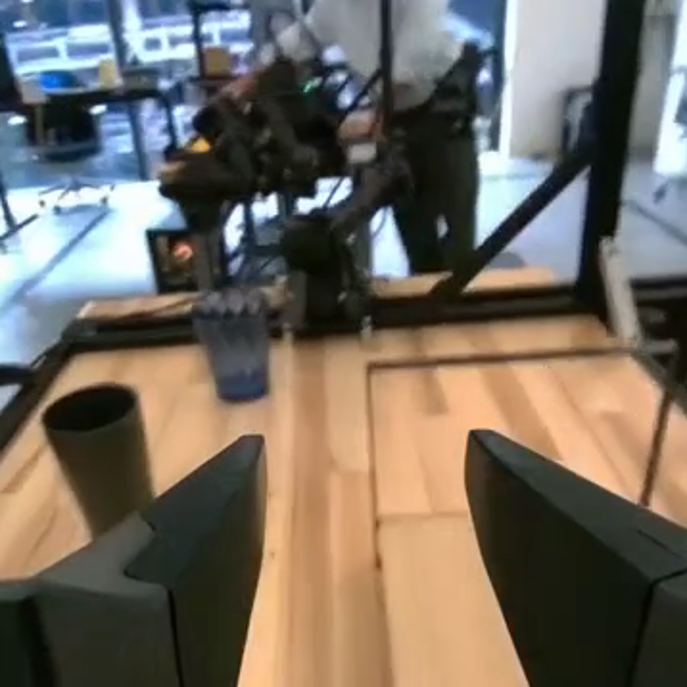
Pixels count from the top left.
what is distance of the black cup @ (110,488) to the camera
=> 0.48 m.
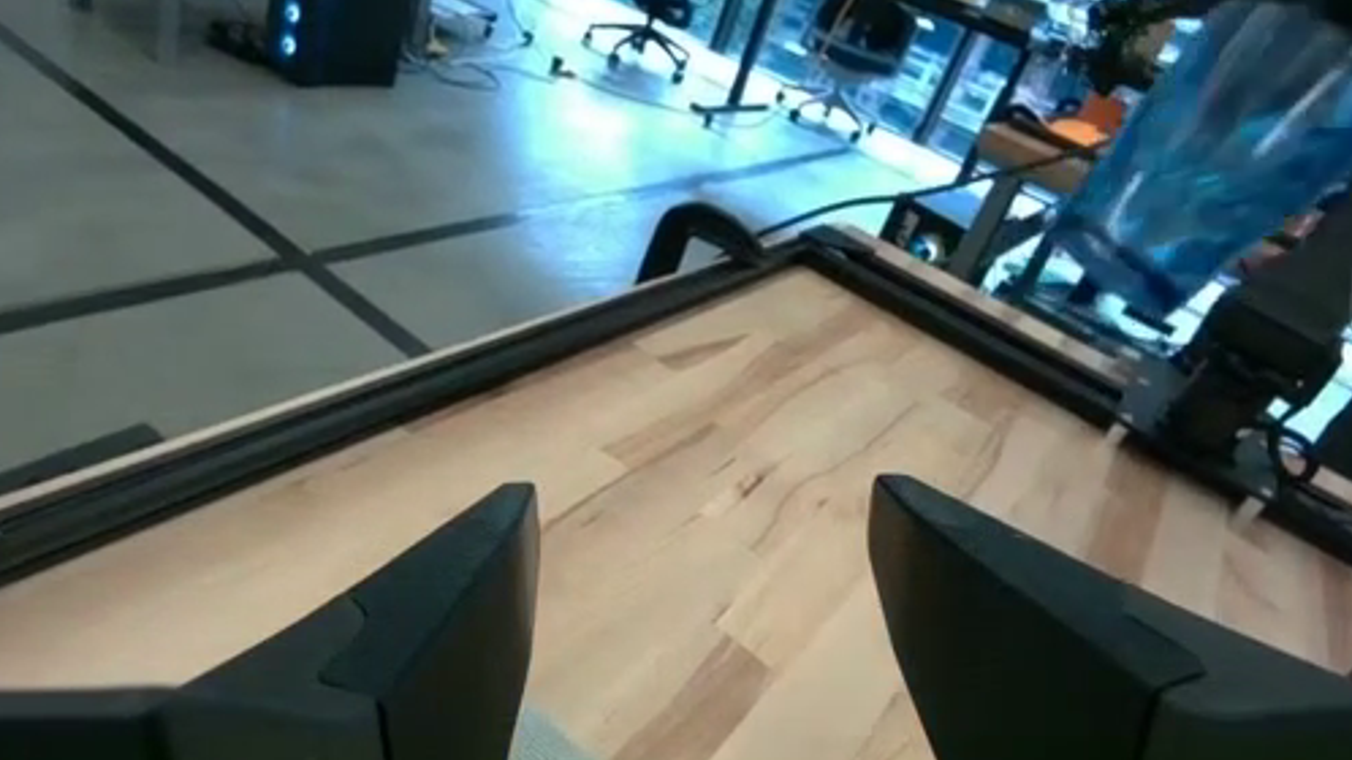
what is distance of the faceted blue translucent plastic cup to the camera
=> 0.35 m.
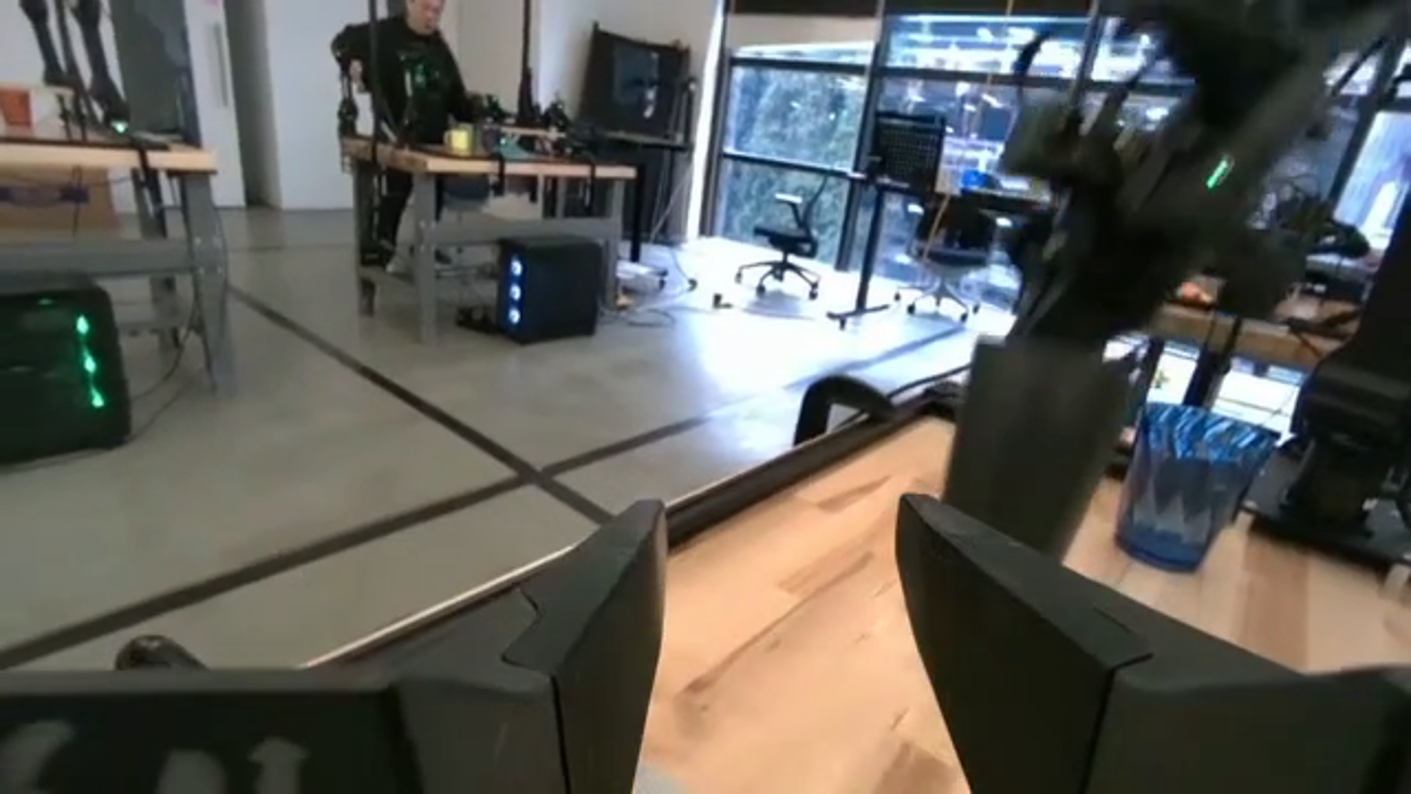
what is distance of the faceted blue translucent plastic cup to the camera
=> 0.54 m.
